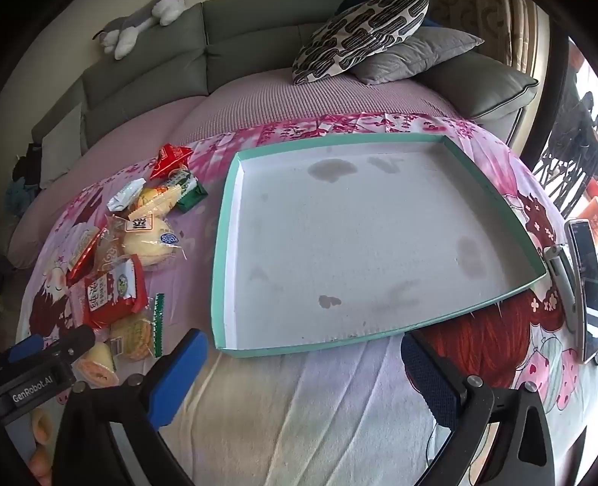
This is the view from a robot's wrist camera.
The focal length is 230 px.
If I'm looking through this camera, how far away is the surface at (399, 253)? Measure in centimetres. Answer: 18.7 centimetres
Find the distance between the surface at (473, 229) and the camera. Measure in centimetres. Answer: 19.1 centimetres
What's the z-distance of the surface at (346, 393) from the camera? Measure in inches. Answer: 5.1 inches
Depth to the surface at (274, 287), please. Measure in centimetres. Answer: 18.4 centimetres
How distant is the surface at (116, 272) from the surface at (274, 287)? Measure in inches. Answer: 5.8 inches
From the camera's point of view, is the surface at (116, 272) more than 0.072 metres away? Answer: Yep
